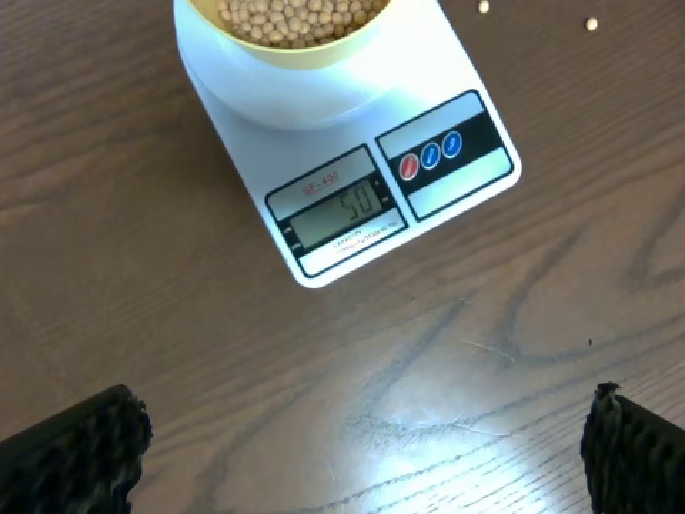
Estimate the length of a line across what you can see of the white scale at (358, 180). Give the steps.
Physical span ≈ 15.0 cm
Edges: (230, 153), (456, 36)
Span in pixels = √((456 - 230)² + (153 - 36)²) = 254 px
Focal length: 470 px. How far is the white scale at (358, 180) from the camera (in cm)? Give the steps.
Distance from the camera = focal length × physical span / span in pixels = 470 × 15.0 / 254 = 27.8 cm
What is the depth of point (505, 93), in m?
0.295
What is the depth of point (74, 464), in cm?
7.6
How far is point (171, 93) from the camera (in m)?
0.293
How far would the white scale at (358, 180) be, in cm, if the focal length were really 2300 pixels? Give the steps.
Distance from the camera = focal length × physical span / span in pixels = 2300 × 15.0 / 254 = 135.8 cm
